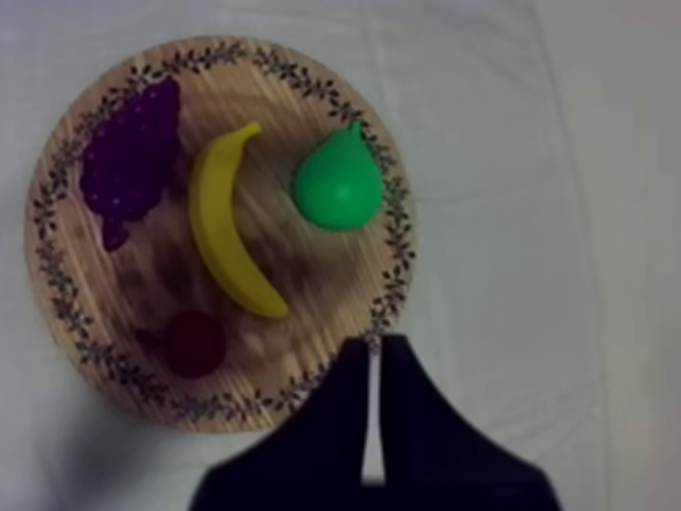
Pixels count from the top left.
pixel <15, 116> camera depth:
338 millimeters
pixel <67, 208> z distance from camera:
347 millimeters
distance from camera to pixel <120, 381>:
351 millimeters
